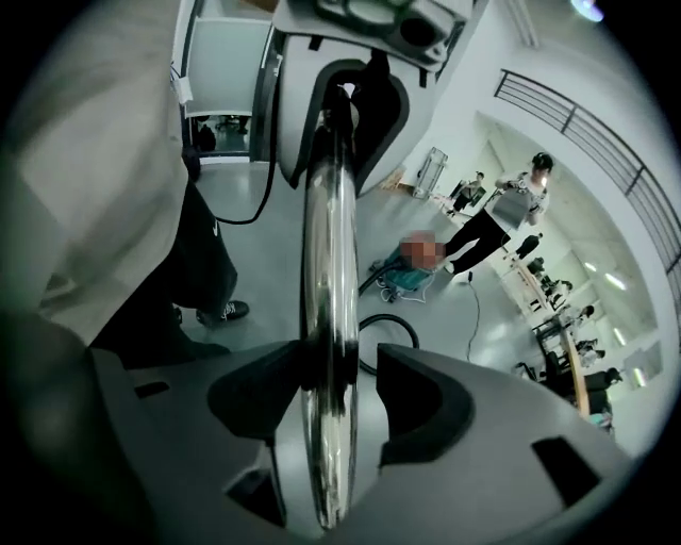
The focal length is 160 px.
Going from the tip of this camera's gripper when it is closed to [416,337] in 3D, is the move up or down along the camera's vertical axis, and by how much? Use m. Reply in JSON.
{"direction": "down", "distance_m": 0.368}

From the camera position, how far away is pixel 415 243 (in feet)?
3.22

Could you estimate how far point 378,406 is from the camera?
2.273ft

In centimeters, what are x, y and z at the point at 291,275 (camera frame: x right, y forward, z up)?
(-29.9, 103.4, -6.0)

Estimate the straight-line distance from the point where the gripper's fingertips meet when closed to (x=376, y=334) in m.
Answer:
0.98

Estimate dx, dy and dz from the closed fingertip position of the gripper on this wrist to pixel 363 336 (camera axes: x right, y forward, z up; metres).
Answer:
(0.172, 0.832, -0.384)

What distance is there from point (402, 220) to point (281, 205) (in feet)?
5.29

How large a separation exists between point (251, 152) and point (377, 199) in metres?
1.95

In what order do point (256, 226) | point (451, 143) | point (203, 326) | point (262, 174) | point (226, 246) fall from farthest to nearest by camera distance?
point (451, 143) → point (262, 174) → point (256, 226) → point (226, 246) → point (203, 326)

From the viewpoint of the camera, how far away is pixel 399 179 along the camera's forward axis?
273.4 centimetres

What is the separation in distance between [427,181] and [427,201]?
0.53 meters

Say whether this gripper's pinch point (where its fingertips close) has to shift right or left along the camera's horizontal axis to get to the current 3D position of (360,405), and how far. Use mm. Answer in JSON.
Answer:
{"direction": "right", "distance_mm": 130}

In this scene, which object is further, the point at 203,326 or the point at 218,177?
the point at 218,177

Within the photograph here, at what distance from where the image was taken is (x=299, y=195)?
1702mm

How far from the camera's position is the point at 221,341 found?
66.7 centimetres

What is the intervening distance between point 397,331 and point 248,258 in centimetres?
113.0

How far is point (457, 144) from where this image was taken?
2497mm

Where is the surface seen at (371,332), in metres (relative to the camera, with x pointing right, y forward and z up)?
(0.224, 0.969, -0.424)

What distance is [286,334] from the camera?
79.8 cm

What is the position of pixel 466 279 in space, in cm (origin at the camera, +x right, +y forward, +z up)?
(169.2, 176.2, -17.4)

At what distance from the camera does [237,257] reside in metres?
0.98

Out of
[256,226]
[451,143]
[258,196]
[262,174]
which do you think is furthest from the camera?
[451,143]

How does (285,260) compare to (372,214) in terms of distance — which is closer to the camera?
(285,260)

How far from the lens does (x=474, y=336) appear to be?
3.904ft

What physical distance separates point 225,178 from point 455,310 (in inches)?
113.53

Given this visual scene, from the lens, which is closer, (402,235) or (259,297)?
(259,297)

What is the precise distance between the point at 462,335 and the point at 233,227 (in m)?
2.15
